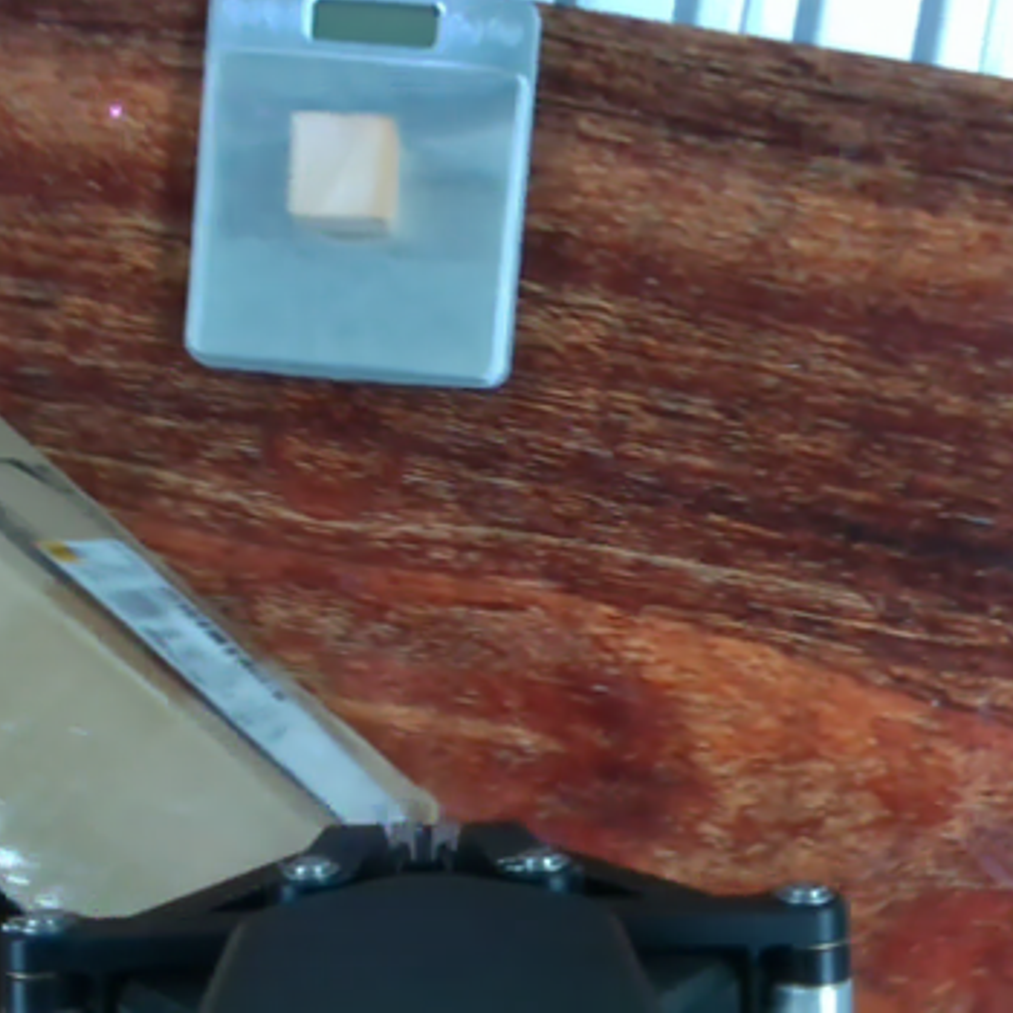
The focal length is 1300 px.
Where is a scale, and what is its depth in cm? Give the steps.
Position in the image: (369, 73)
Opposite edges: (199, 168), (525, 195)
Apparent size = sqrt((525 - 199)^2 + (195 - 168)^2) = 327 px
True size: about 10.8 cm
Distance = focal length * true size / apparent size = 1300 * 10.8 / 327 = 42.9 cm
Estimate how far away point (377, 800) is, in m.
0.402
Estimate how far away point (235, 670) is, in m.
0.392
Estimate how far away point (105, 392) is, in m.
0.450
